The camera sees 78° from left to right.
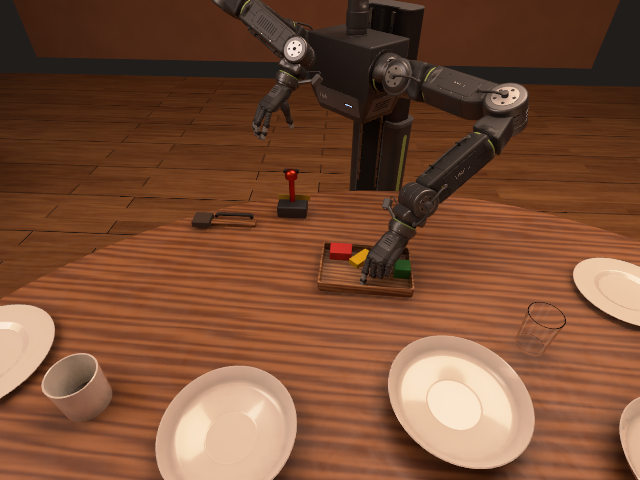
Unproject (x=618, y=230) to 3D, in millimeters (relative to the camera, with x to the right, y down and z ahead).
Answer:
(1767, -56, 2335)

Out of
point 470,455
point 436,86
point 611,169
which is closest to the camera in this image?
point 470,455

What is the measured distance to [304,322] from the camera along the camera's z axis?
0.845 metres

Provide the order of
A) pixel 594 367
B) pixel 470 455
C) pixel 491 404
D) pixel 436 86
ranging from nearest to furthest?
pixel 470 455, pixel 491 404, pixel 594 367, pixel 436 86

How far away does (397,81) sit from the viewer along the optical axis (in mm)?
1049

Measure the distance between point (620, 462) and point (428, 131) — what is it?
3.087 m

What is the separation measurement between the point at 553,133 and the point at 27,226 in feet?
13.006

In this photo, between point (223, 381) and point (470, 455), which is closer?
point (470, 455)

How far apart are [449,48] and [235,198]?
3.667 metres

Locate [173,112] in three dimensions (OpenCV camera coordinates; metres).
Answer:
(-1.376, -1.197, 3.705)

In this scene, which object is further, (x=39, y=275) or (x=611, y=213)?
(x=611, y=213)

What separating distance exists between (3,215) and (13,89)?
2.608m

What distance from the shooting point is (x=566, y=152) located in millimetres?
3105

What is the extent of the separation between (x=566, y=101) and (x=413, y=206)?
4086 mm

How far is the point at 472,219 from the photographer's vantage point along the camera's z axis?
1135mm

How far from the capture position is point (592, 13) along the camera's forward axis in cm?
445.6

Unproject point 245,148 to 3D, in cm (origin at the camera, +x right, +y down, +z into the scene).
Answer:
(-59.3, -72.8, 313.9)

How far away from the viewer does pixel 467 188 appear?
105.89 inches

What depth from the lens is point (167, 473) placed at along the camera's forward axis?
58.2 centimetres

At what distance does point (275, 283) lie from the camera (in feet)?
3.066

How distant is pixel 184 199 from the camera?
8.442 feet

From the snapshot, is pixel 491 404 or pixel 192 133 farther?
pixel 192 133

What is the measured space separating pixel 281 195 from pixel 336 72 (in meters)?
0.416
